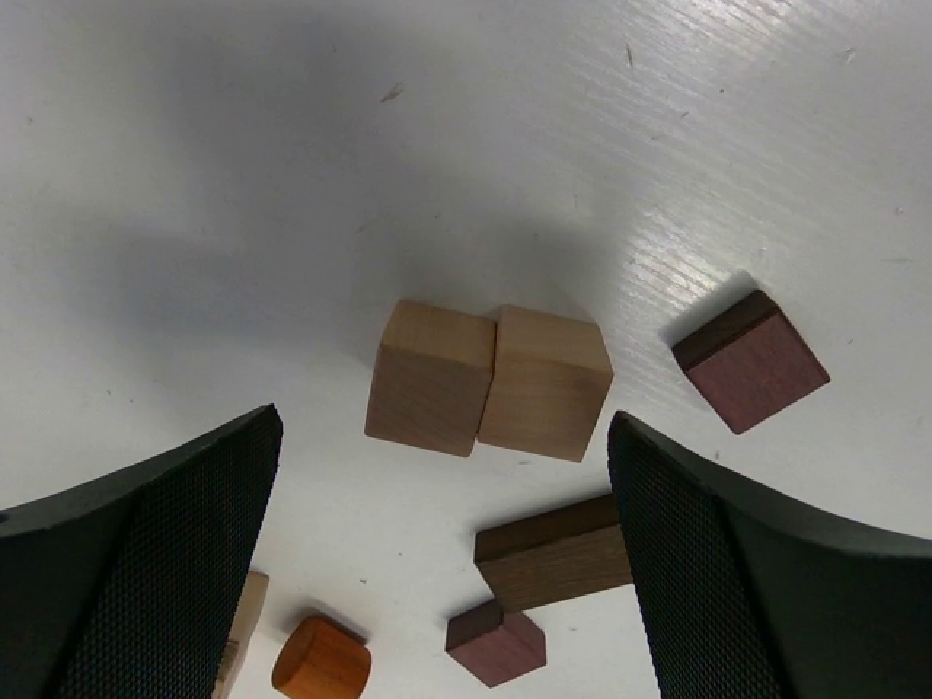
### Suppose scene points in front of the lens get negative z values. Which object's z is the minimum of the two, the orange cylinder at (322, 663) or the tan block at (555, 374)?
the orange cylinder

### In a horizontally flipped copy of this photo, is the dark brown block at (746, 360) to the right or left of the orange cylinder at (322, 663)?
left

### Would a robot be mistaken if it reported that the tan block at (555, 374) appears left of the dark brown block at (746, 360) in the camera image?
no

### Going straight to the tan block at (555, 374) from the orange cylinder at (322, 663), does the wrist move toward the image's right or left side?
right

